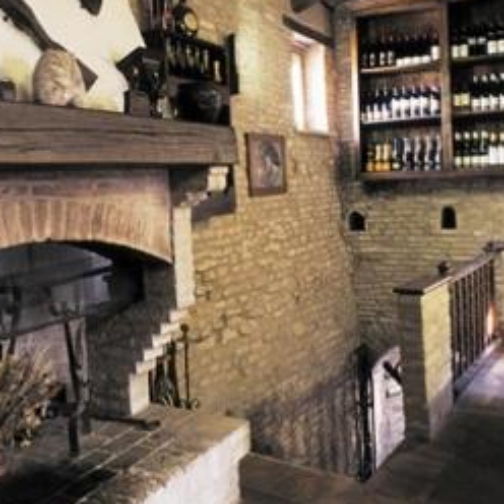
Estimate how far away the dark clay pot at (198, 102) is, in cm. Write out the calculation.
Edge pixels: (175, 105), (228, 105)
Real size ≈ 26.1 cm
Size in pixels = 228 - 175 = 53 px
Focal length ≈ 620 px
Distance = focal length × real size / size in pixels = 620 × 26.1 / 53 = 305.3 cm
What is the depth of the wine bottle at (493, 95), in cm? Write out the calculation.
Edge pixels: (494, 72), (494, 111)
Real size ≈ 36.9 cm
Size in pixels = 111 - 72 = 39 px
Distance = focal length × real size / size in pixels = 620 × 36.9 / 39 = 586.6 cm
